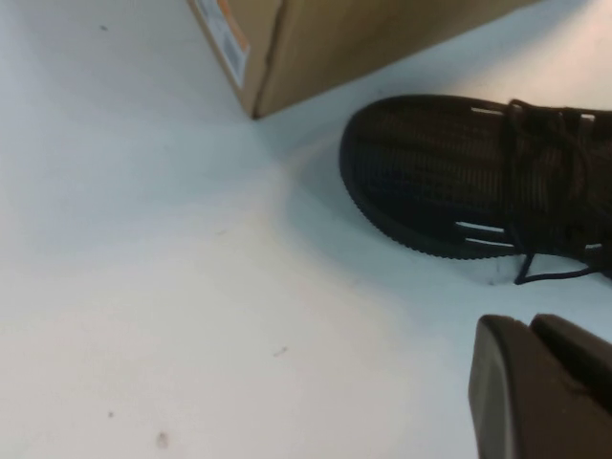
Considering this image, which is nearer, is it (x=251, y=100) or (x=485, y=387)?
(x=485, y=387)

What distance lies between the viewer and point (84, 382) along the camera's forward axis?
0.299 m

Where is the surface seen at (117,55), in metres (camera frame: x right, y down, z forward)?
(-0.108, -0.109, 0.341)

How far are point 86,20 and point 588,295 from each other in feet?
1.133

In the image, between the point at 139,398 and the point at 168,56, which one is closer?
the point at 139,398

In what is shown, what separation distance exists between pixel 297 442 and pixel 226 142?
0.174 m

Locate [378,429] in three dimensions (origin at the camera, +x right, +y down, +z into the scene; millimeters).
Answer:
(42, 104, 323)

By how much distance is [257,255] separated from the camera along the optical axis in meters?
0.330

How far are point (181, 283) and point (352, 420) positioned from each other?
121 millimetres

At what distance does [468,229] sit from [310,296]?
3.71 inches

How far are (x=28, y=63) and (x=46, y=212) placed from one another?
8.8 cm

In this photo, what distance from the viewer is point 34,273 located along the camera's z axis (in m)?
0.306

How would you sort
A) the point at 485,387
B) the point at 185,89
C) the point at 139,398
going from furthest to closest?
1. the point at 185,89
2. the point at 139,398
3. the point at 485,387

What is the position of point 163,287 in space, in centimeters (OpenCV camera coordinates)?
(-7.5, 2.4, 31.6)

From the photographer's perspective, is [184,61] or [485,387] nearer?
[485,387]

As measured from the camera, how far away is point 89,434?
0.294 metres

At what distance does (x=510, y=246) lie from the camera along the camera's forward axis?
31.5cm

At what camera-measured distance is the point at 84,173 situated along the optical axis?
1.056ft

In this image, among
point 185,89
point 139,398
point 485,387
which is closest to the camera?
point 485,387

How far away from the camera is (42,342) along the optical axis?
0.981 ft

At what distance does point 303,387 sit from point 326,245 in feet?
0.268

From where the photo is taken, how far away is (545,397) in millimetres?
80

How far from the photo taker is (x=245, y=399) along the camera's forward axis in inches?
12.29
